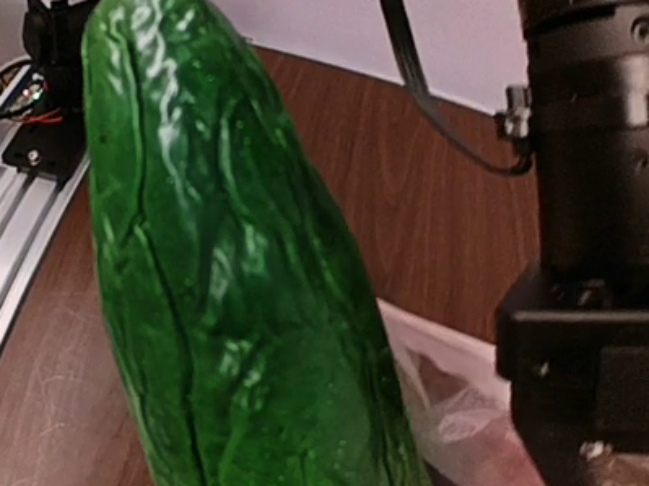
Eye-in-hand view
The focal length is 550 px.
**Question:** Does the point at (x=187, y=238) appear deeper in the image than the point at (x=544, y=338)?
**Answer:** No.

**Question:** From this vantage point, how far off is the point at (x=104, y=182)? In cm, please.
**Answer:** 6

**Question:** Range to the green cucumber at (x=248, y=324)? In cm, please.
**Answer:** 6

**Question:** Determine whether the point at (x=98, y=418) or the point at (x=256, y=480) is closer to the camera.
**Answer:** point at (x=256, y=480)

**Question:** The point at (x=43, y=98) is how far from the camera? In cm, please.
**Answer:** 46

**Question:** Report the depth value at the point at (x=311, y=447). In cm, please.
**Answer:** 7

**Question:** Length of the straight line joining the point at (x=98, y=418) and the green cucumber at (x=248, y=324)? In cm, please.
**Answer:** 33

